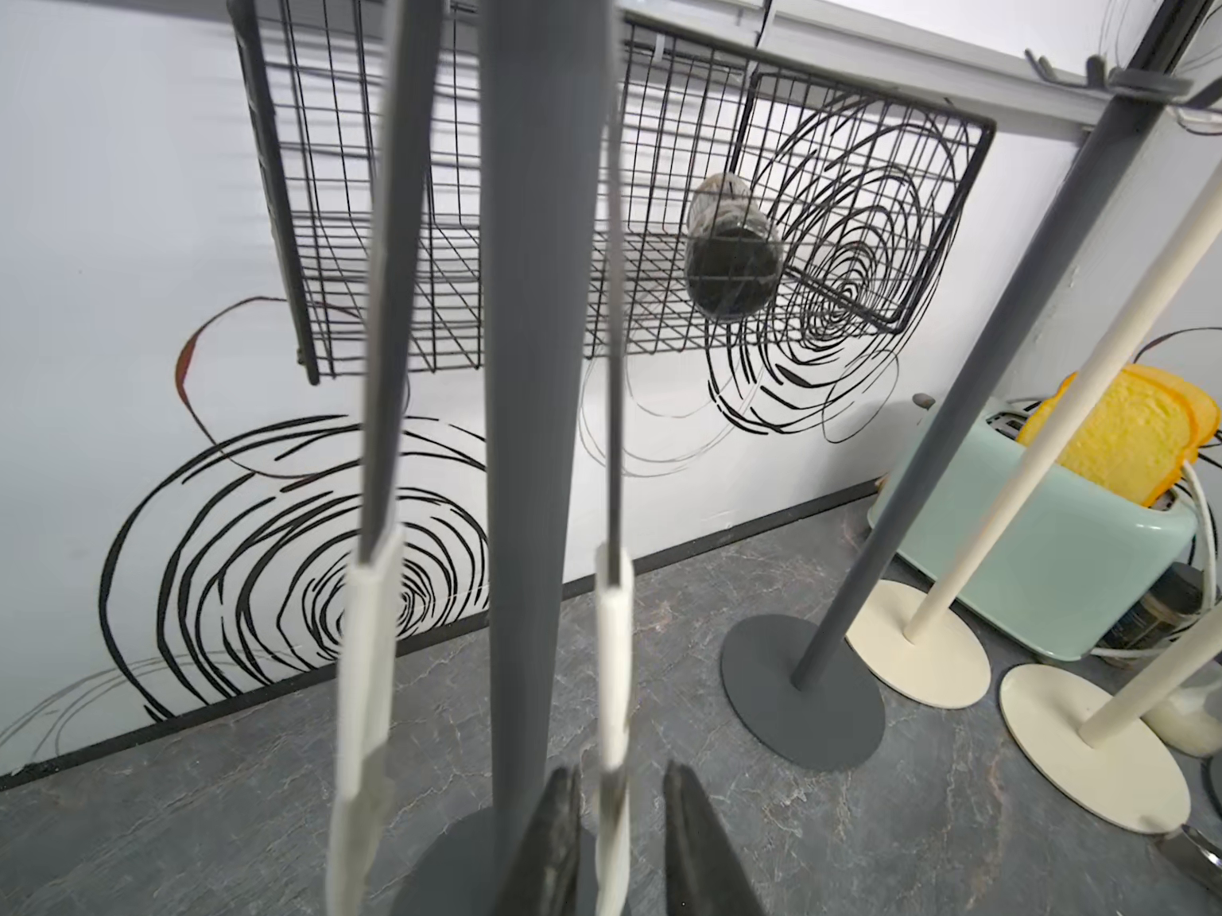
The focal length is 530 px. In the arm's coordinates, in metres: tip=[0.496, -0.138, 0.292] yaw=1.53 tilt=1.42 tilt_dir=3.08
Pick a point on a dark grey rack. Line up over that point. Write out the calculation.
Dark grey rack: pixel (539, 413)
Where the gripper would land: below the image
Offset right in the image: about -0.023 m
Offset up in the image: about 0.045 m
Image right, in the arm's axes = (cos(yaw), sin(yaw)) = (cos(1.53), sin(1.53)) = (0.041, 0.999)
Image up, in the arm's axes = (-sin(yaw), cos(yaw)) = (-0.999, 0.041)
Move = offset right * image right + offset up * image up = -0.023 * (0.041, 0.999) + 0.045 * (-0.999, 0.041) = (-0.046, -0.021) m
Goal = tip + move = (0.496, -0.138) + (-0.046, -0.021) = (0.450, -0.159) m
Distance to move = sqrt((-0.046)^2 + (-0.021)^2) = 0.051 m
Lined up already (within 0.02 m)? 0.051 >= 0.02, so no
